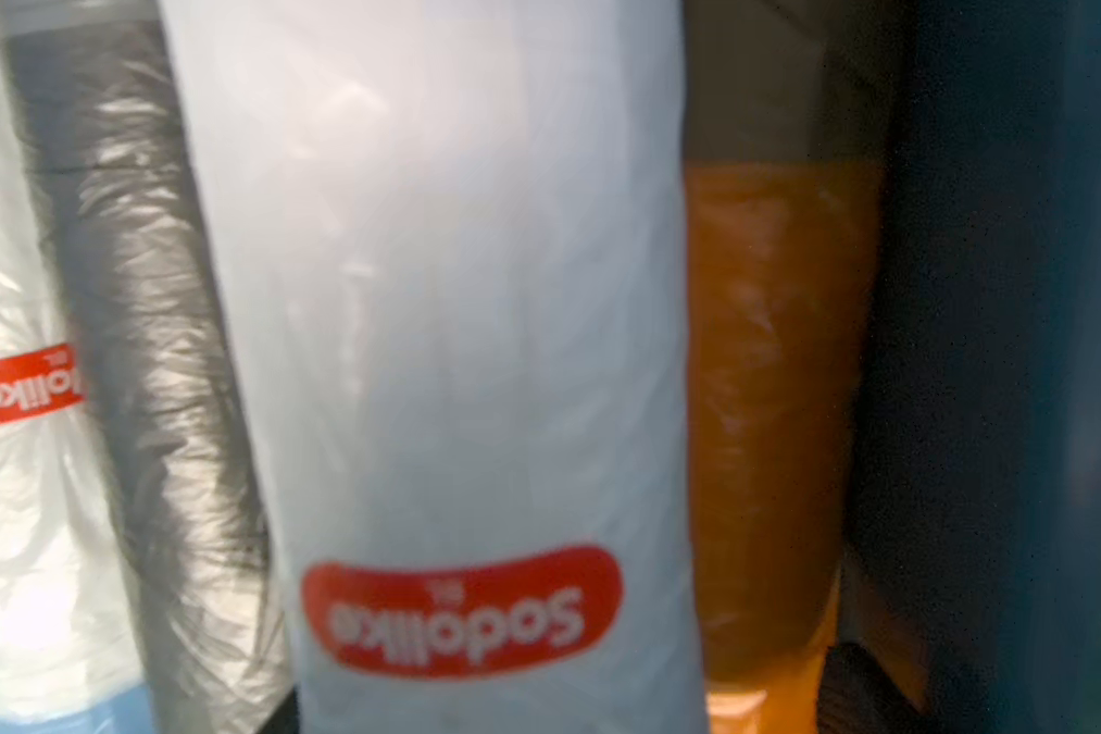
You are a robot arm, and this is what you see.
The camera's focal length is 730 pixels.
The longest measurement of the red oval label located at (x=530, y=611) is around 2.7 centimetres.
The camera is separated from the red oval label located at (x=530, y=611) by 6.1 centimetres.
